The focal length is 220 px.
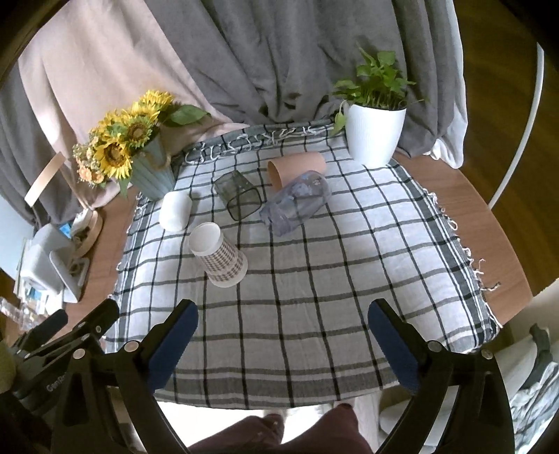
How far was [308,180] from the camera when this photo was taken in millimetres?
351

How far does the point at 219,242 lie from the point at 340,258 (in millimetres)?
188

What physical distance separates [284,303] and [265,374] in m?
0.109

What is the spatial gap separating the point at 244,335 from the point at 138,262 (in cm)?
29.3

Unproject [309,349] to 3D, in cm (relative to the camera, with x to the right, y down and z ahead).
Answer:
(3.6, 14.8, 26.3)

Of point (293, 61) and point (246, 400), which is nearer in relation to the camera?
point (246, 400)

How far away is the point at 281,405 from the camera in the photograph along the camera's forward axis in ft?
0.729

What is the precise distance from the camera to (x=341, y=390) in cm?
22.2

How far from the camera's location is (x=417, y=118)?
392 millimetres

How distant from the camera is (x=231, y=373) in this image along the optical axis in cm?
25.6

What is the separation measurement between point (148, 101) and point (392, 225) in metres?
0.577

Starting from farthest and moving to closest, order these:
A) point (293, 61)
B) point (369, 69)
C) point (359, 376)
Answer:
point (293, 61)
point (369, 69)
point (359, 376)

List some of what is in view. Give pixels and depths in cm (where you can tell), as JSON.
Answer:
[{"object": "clear tumbler", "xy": [297, 203]}, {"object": "peach cup", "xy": [297, 168], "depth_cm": 38.9}, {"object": "smoky glass", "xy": [238, 197]}, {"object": "white plant pot", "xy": [376, 136], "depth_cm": 37.9}]

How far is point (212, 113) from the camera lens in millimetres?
524

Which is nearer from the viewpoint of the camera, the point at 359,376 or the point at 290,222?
the point at 359,376

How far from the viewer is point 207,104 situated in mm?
509

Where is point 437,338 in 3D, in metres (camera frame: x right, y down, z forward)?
(0.227, 0.144, 0.230)

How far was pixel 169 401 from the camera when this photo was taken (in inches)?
9.05
